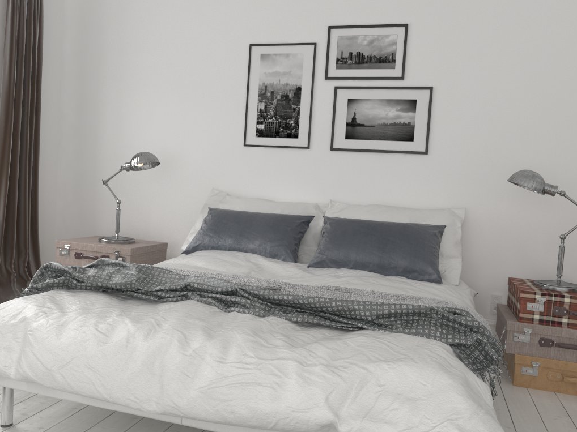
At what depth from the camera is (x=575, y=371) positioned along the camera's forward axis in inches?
109

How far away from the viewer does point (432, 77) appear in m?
3.63

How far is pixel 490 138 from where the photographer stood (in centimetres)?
353

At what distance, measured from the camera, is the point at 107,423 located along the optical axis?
2.12 metres

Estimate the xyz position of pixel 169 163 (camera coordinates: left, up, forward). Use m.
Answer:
(1.00, 0.44, 4.24)

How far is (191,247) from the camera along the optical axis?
3.44 m

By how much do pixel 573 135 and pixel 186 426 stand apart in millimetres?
3030

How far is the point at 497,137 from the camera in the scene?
3.52m

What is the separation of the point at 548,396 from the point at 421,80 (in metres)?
2.21

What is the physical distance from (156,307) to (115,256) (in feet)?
5.39

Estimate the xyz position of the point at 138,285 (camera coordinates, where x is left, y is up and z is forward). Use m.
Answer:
(0.66, -0.30, 2.21)

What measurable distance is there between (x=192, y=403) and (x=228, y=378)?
0.45 feet

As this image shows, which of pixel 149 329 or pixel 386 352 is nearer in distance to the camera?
pixel 386 352

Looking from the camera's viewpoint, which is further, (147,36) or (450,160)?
(147,36)

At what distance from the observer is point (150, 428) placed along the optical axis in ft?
6.92

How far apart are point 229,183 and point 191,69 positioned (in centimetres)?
100

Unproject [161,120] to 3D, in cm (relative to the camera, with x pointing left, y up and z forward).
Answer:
(107, 81, 425)

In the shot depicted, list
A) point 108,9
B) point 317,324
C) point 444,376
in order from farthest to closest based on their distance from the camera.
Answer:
point 108,9, point 317,324, point 444,376

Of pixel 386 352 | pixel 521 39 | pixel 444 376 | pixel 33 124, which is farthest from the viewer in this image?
pixel 33 124

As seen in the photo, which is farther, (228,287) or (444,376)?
(228,287)

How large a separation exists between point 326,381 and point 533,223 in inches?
100

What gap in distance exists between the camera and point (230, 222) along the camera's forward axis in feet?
11.4

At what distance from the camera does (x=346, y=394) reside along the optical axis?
1507 millimetres
